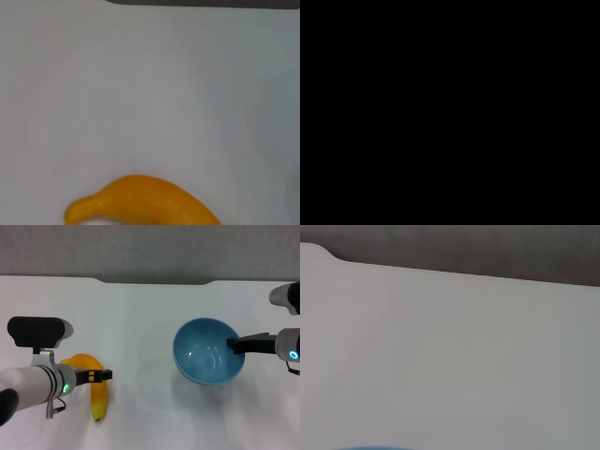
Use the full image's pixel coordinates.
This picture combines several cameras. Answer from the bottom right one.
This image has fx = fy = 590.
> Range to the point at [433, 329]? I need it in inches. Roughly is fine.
19 in.
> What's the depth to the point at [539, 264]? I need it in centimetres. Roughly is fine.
54 cm.
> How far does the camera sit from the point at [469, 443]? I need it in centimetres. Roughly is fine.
38 cm.
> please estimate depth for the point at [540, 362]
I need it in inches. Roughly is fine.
17 in.
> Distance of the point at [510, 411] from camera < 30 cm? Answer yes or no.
No.
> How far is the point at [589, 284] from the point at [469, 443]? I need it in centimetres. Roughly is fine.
22 cm.
